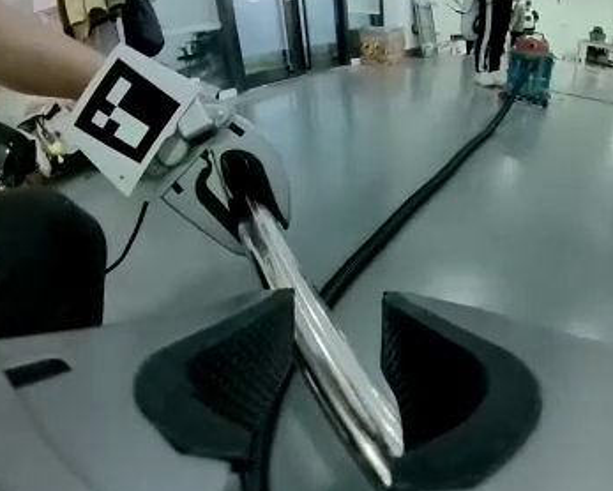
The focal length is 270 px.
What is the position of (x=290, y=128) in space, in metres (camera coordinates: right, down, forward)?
(-0.099, -0.637, 1.377)

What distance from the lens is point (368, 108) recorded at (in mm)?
1499

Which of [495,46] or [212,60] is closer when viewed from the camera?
[495,46]

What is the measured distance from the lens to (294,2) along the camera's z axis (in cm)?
209.7

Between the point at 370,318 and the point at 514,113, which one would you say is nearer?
the point at 370,318

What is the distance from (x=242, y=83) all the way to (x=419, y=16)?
10.685ft

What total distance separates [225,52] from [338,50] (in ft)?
5.406

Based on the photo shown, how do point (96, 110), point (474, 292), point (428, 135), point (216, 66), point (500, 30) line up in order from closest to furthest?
point (96, 110) < point (474, 292) < point (428, 135) < point (500, 30) < point (216, 66)

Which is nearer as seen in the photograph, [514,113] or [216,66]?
[514,113]

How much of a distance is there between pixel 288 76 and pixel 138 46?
185.2 centimetres

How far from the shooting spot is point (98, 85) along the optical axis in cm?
13.0

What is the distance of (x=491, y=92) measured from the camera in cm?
153.3

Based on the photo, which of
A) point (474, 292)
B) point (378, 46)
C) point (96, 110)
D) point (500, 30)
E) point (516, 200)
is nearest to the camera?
point (96, 110)

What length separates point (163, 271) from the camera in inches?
27.90

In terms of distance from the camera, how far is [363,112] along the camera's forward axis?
144.3 centimetres

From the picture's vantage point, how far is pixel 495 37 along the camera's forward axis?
1395 millimetres

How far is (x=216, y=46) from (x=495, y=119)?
2349mm

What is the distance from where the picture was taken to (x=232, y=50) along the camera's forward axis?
2.008 m

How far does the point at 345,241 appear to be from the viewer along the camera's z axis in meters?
0.695

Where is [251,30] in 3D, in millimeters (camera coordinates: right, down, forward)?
(-602, -2035, 2054)

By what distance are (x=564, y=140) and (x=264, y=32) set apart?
2.734 metres

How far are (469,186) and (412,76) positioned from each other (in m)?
2.101

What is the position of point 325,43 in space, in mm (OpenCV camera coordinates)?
(195, -2463, 2672)
